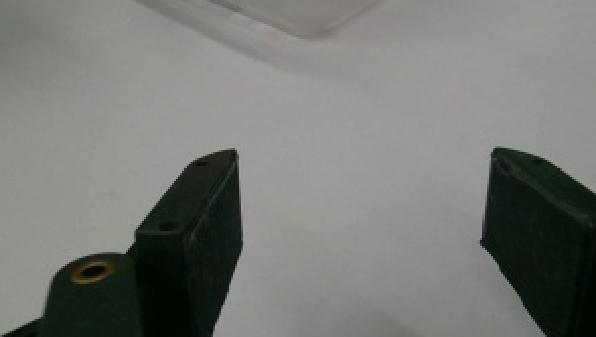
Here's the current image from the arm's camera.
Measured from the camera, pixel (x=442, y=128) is 7.4 inches away.
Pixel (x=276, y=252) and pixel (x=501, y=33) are 6.9 inches apart.
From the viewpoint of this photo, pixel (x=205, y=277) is 3.1 inches away.
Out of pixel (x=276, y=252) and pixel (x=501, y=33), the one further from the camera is pixel (x=501, y=33).
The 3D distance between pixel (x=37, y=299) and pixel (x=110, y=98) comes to 4.8 inches.
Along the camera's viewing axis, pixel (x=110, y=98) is 9.9 inches out.
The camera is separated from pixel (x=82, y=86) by 10.4 inches.
